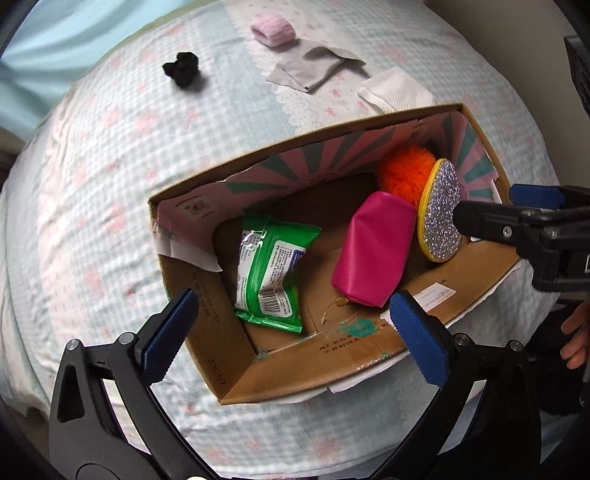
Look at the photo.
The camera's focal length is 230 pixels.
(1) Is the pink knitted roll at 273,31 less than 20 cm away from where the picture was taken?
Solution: no
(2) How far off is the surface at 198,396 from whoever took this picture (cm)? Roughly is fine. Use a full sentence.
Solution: The surface at 198,396 is at a depth of 21 cm.
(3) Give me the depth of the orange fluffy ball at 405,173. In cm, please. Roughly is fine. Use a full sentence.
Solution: From where the picture was taken, the orange fluffy ball at 405,173 is about 19 cm away.
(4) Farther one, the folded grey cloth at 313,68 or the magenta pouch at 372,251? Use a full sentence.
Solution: Comparing the magenta pouch at 372,251 and the folded grey cloth at 313,68, the more distant object is the folded grey cloth.
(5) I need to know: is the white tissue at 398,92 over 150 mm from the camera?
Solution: yes
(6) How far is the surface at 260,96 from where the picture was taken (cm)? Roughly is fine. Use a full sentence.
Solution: Seen from the camera, the surface at 260,96 lies at a depth of 28 cm.
